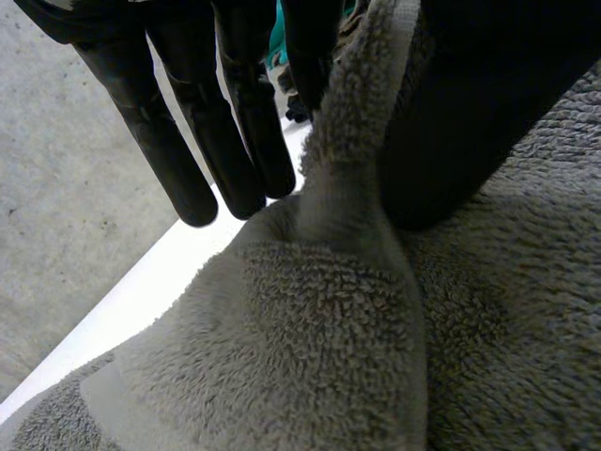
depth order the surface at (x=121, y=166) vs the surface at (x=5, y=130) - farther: the surface at (x=121, y=166)
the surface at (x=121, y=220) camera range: 0.593 m
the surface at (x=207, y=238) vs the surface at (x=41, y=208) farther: the surface at (x=41, y=208)
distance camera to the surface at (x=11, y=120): 0.514 m
